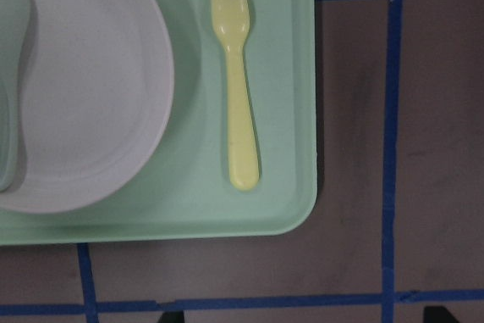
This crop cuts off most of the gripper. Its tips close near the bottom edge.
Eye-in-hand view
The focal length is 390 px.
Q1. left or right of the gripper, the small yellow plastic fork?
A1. left

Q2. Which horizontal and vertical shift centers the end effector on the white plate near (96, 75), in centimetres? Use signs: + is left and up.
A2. (13.9, 11.7)

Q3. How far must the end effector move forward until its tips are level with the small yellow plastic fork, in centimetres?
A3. 12.5

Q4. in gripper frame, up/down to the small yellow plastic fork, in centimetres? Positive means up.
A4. 16.3

